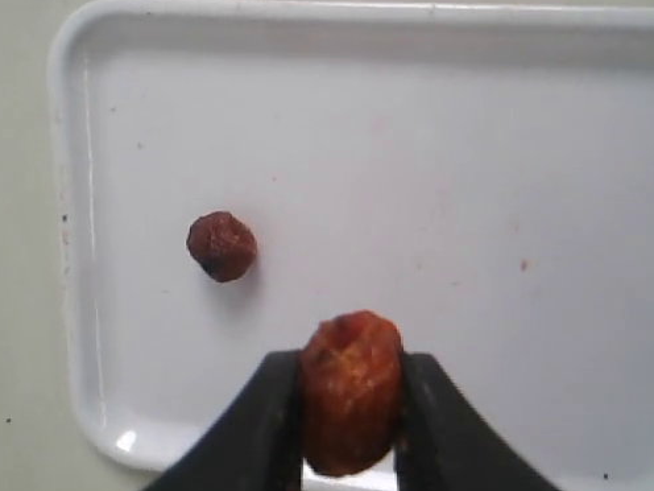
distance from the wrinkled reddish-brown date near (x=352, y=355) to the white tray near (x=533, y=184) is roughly 0.15 m
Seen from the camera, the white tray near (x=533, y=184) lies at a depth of 0.23 m.
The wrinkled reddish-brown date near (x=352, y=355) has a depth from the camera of 0.11 m.
